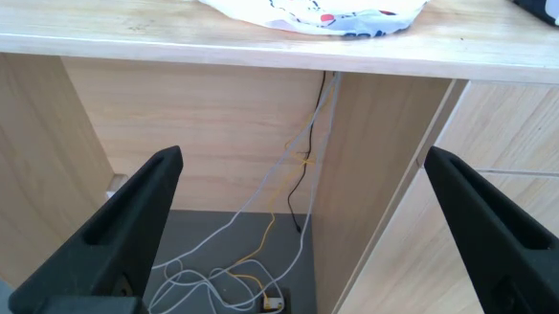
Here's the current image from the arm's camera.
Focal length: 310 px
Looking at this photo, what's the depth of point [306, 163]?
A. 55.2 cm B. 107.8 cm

B. 107.8 cm

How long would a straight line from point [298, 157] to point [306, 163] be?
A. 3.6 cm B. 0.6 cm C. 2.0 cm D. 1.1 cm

A. 3.6 cm

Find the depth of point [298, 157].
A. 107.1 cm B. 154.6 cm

A. 107.1 cm

